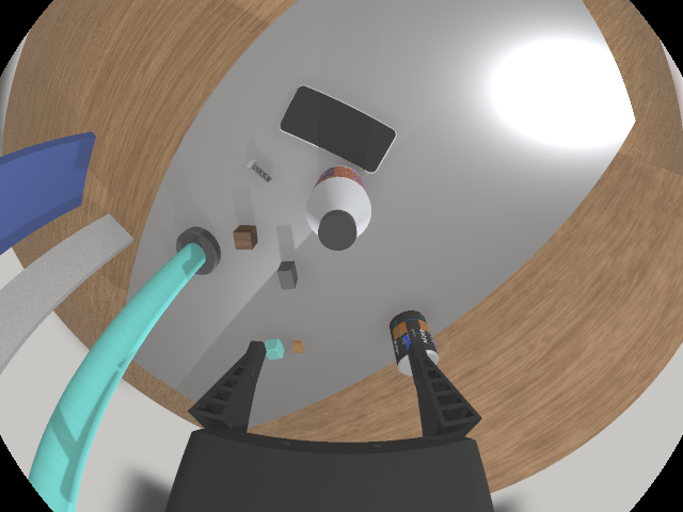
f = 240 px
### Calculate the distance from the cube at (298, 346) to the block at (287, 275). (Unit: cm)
18.7

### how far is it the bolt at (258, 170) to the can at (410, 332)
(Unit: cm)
35.8

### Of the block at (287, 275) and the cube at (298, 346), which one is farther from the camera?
cube

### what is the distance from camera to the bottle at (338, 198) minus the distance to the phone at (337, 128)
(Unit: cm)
-9.0

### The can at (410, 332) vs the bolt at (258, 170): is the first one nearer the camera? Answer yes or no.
No

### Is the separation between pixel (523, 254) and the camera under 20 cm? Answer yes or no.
No

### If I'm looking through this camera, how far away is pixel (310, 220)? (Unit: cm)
22.5

